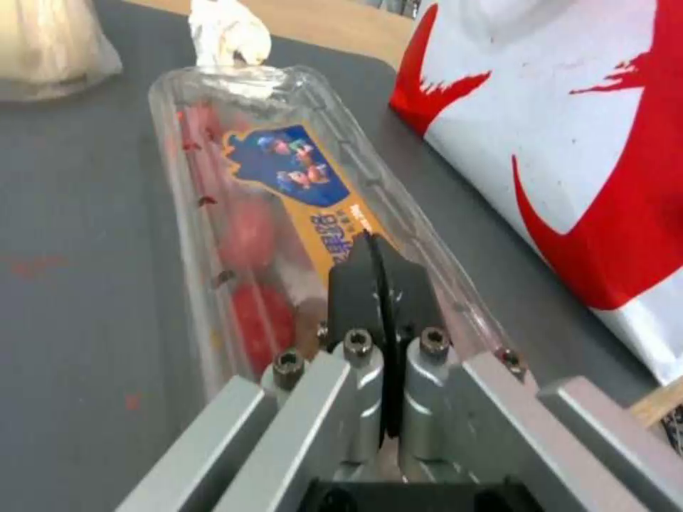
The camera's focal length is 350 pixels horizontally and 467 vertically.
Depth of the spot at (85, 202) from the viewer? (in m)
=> Roughly 0.163 m from the viewpoint.
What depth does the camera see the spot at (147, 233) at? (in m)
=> Close to 0.164 m.
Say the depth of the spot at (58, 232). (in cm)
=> 14.9 cm or so.
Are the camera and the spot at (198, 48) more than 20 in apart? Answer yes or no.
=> No.
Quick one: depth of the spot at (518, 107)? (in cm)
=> Depth: 22.8 cm.
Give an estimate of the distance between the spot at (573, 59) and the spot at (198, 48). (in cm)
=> That's roughly 24.3 cm.
